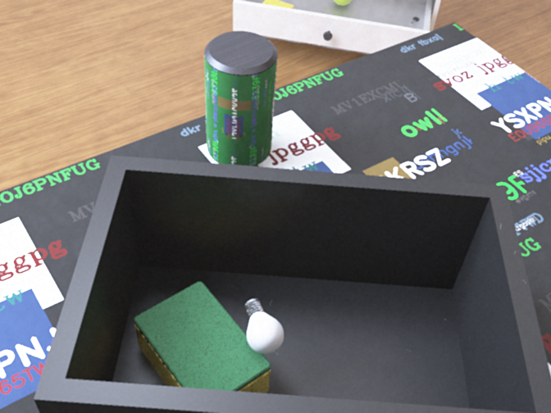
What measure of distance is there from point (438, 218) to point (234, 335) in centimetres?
18.0

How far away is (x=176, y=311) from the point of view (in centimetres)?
52.4

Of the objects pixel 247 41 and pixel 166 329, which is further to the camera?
pixel 247 41

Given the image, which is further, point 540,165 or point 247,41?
point 540,165

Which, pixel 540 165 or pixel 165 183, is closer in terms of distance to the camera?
pixel 165 183

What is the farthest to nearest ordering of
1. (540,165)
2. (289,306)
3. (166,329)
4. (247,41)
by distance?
(540,165)
(247,41)
(289,306)
(166,329)

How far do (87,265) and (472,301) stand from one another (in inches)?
11.50

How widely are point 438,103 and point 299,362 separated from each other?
0.374 m

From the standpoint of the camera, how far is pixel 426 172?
0.703 metres

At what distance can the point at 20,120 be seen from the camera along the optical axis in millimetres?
1934

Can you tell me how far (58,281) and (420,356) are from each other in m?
0.307

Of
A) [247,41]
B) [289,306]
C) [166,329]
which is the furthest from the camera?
[247,41]

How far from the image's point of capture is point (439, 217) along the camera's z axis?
1.753ft

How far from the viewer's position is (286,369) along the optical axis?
0.540 m

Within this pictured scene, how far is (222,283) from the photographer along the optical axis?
0.593 m

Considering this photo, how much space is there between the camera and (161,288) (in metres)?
0.586

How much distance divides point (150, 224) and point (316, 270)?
145 mm

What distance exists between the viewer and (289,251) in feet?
1.888

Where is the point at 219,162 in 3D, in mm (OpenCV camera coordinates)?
(-56, -44, 689)

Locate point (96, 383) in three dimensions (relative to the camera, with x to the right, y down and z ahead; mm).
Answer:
(-102, 102, 397)

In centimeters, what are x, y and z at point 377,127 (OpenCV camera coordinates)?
(11.0, -8.6, 74.7)

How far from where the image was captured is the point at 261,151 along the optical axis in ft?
2.239

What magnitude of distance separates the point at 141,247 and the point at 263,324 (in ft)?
0.478
